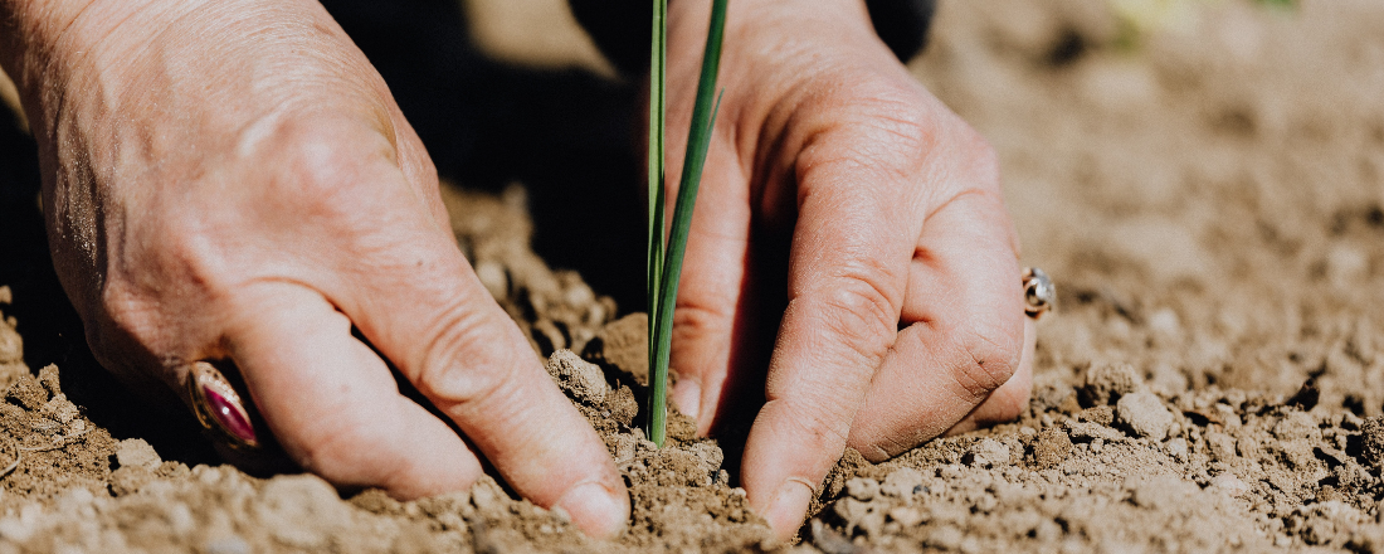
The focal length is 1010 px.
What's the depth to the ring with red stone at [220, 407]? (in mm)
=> It's roughly 209 mm from the lens.
